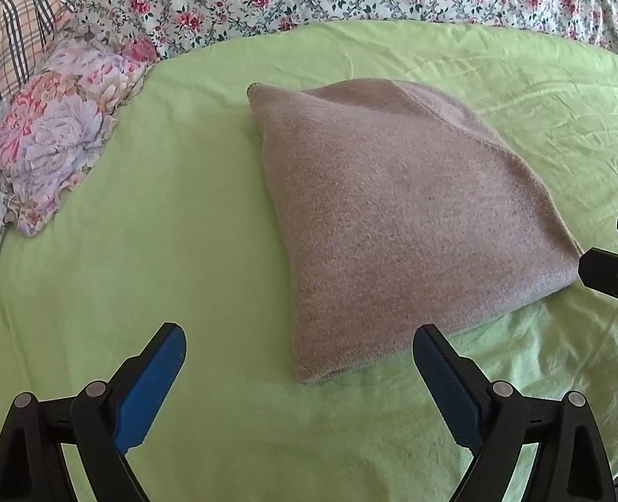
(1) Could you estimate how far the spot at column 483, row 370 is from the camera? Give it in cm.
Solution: 17.2 cm
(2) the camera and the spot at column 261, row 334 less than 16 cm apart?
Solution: no
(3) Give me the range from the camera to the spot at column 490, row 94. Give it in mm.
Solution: 351 mm
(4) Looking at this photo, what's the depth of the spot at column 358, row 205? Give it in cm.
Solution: 19.7 cm
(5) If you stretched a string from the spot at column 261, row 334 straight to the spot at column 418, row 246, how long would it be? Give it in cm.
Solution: 12.5 cm
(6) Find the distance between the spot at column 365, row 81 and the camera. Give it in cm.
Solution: 29.9 cm
